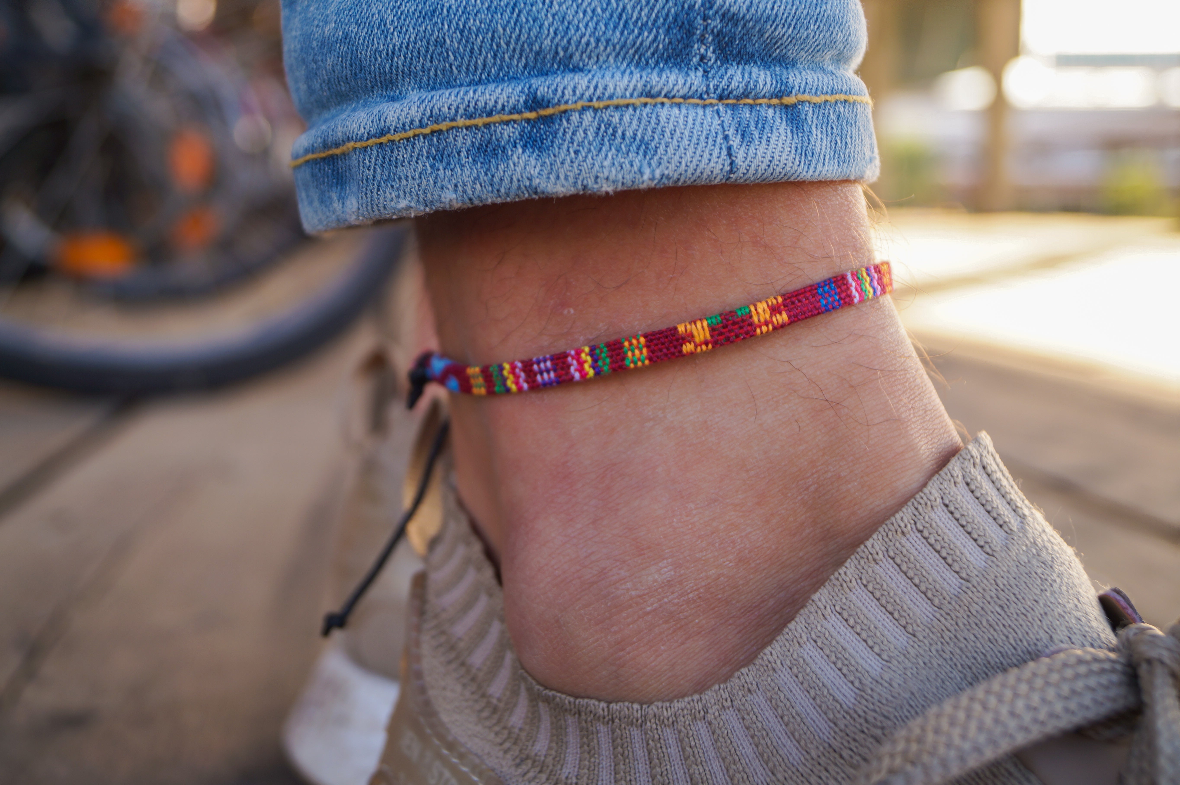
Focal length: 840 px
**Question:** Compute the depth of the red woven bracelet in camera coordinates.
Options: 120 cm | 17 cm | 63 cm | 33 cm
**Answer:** 17 cm

